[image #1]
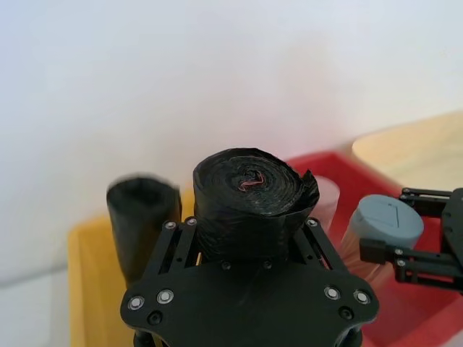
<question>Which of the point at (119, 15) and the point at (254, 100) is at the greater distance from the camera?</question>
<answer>The point at (254, 100).</answer>
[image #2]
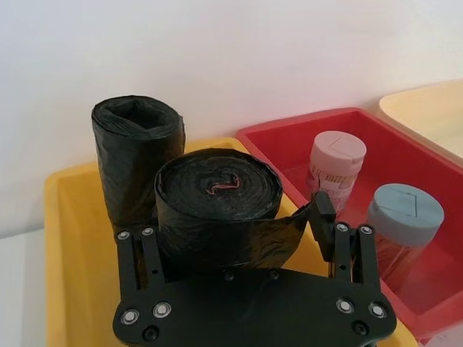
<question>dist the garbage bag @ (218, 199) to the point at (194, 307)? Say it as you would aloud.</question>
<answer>Four centimetres.</answer>
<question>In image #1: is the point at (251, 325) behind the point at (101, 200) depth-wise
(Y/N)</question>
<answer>N.</answer>
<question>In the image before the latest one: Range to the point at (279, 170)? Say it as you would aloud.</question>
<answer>Fourteen centimetres.</answer>
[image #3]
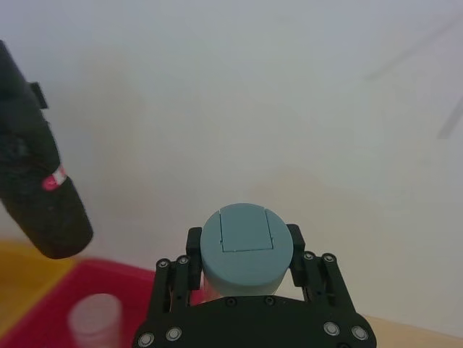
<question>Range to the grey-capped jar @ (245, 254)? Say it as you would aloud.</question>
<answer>Fifteen centimetres.</answer>
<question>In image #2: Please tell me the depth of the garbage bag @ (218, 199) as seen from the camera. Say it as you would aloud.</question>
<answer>Thirteen centimetres.</answer>
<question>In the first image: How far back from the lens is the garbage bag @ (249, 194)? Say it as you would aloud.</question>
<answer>Twelve centimetres.</answer>
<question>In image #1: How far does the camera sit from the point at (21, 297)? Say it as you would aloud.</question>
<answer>Thirty centimetres.</answer>
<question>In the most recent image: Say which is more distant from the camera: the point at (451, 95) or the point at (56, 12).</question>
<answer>The point at (56, 12).</answer>
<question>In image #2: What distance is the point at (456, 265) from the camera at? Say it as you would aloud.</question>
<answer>Thirty centimetres.</answer>
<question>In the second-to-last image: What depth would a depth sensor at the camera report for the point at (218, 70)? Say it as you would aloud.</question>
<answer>Thirty centimetres.</answer>
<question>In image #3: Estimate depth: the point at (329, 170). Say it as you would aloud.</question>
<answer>Twenty-eight centimetres.</answer>
